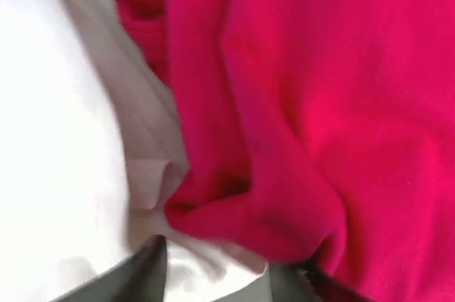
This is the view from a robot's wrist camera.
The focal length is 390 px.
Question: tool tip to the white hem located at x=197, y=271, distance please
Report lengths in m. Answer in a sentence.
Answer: Distance is 0.022 m.

